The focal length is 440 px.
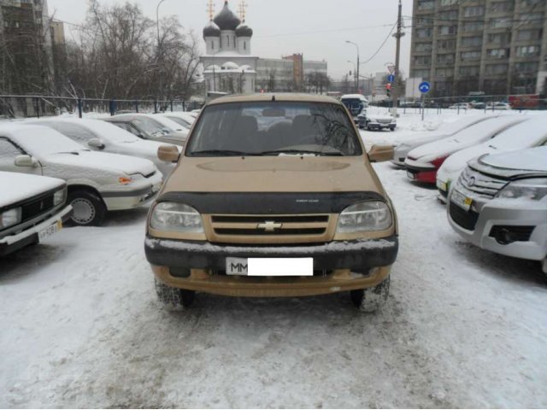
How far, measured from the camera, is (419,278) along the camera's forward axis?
4.44 metres

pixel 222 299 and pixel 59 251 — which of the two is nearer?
pixel 222 299

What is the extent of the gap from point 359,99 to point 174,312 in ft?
127

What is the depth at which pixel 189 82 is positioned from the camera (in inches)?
1861

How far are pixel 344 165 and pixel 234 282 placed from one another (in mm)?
1423

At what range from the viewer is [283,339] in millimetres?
3266

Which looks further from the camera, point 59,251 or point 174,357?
point 59,251

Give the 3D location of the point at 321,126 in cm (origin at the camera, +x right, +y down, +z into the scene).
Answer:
(48, -77, 438)

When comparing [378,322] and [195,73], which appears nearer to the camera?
[378,322]

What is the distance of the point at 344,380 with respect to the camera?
278 centimetres

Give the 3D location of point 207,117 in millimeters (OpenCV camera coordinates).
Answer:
(-680, -899, 4539)

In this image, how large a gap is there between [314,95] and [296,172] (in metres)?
1.82

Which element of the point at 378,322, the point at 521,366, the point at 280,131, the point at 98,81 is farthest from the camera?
the point at 98,81

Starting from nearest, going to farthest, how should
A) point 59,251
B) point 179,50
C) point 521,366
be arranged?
point 521,366, point 59,251, point 179,50

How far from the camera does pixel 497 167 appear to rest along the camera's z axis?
15.0ft

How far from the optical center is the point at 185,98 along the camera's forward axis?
46219 millimetres

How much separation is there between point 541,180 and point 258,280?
296 centimetres

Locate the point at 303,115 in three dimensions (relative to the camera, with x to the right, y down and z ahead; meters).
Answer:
(0.31, -0.90, 4.46)

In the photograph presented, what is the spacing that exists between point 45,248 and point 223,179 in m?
3.37

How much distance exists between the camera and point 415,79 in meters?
30.6

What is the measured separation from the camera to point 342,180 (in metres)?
3.35

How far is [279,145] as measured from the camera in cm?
416

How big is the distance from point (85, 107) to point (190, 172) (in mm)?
18082
